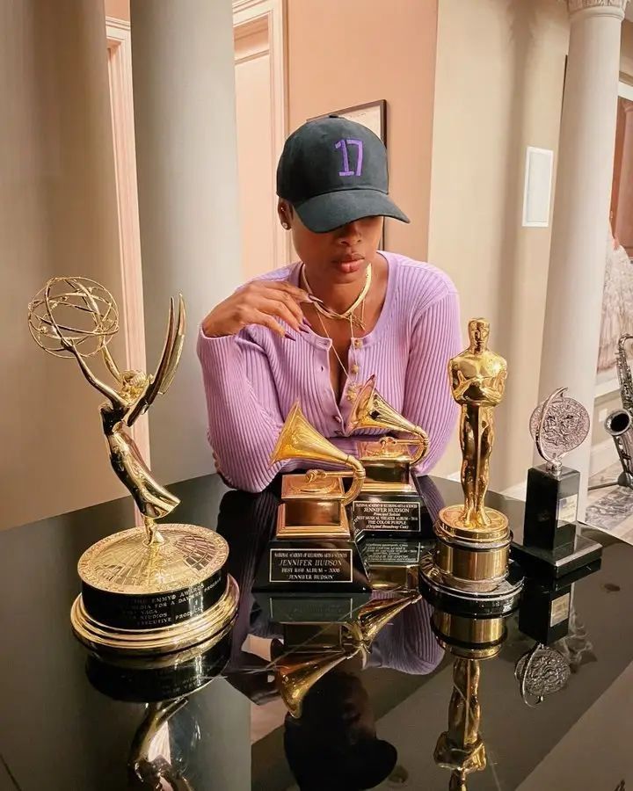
How long is the gold trophy near (x=134, y=559), as best you can tell?
About 1.5 feet
Give an estimate of the distance between the gold trophy near (x=134, y=559) and the purple ribbed cardigan near (x=303, y=373).
About 1.7 feet
Is the purple ribbed cardigan's width under 2 feet? Answer yes or no.
Yes
I'm curious how wide the woman is.
About 1.2 feet
